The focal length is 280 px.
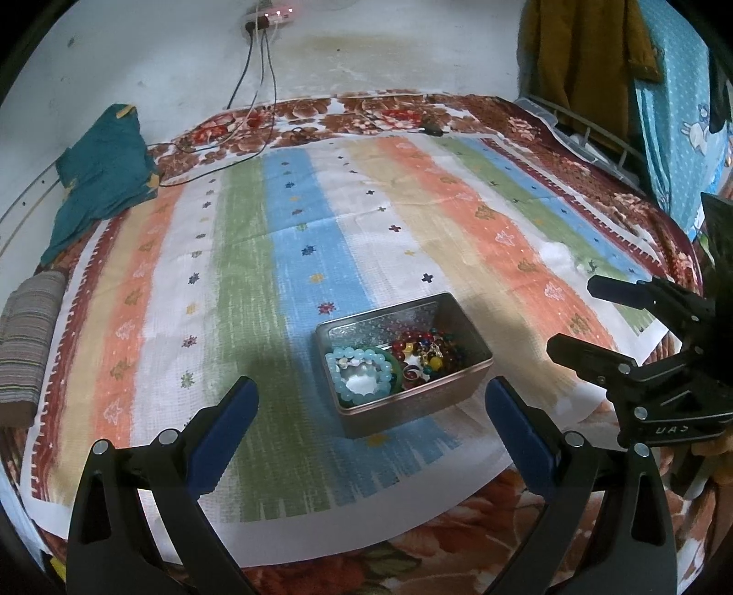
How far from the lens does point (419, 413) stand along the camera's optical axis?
24.3 cm

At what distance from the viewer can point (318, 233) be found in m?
0.44

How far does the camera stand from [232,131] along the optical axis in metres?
0.76

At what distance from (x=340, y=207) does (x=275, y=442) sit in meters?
0.40

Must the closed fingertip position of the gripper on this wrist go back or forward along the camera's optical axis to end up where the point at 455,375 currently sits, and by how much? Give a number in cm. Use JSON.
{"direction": "forward", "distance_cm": 8.7}

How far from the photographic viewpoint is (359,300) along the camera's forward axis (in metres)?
0.36

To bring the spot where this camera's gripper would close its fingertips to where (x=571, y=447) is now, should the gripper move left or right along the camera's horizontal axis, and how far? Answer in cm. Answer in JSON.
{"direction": "right", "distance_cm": 5.8}

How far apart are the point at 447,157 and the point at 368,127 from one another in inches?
11.84

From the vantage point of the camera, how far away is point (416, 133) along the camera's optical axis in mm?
777

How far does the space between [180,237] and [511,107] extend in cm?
133.9

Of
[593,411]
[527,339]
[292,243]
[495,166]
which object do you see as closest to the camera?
[593,411]

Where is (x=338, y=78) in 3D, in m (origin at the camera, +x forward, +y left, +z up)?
(0.809, 0.124, 0.842)

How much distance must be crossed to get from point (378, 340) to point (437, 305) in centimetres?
7.4

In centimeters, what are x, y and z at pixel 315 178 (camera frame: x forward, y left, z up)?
(56.0, 12.0, 26.7)

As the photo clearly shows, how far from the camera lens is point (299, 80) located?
0.77 metres

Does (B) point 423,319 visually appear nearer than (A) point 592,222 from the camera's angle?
Yes

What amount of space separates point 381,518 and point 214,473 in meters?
0.16

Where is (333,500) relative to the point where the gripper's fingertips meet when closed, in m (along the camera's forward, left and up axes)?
(0.060, 0.031, -0.131)

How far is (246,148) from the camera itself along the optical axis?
0.69 metres

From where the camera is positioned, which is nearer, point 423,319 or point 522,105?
point 423,319

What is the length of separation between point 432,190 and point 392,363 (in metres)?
0.39

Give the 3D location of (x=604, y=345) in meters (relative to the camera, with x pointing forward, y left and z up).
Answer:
(0.299, -0.334, -0.063)

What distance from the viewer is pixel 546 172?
706mm

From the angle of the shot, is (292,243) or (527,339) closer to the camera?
(527,339)

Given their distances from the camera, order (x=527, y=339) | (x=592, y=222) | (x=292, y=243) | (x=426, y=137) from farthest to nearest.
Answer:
(x=426, y=137), (x=592, y=222), (x=292, y=243), (x=527, y=339)

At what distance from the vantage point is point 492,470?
17.6 centimetres

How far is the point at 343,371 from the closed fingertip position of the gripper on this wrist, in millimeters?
160
